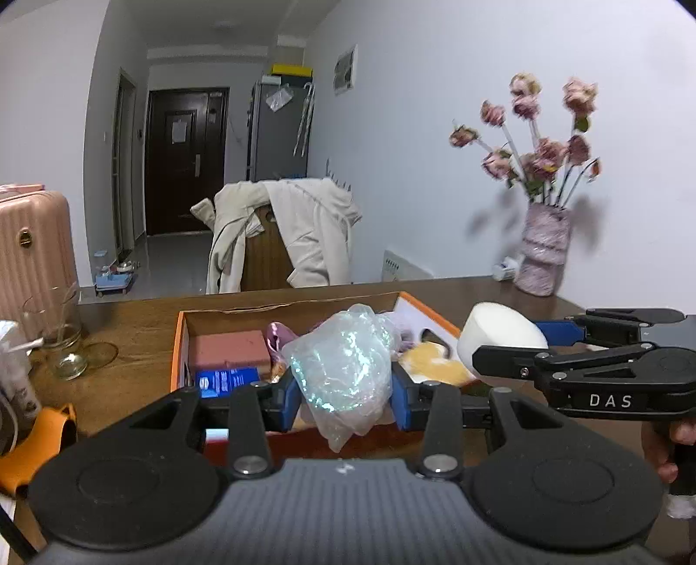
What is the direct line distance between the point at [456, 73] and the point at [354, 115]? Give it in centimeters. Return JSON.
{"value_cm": 102.7}
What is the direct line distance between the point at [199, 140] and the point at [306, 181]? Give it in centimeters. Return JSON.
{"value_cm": 370.9}
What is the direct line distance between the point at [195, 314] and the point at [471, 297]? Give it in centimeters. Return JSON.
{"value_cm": 57.4}
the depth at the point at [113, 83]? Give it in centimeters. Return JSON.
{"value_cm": 198.8}
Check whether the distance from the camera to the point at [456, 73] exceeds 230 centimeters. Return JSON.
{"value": false}
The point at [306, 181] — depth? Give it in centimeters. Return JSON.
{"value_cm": 114.9}
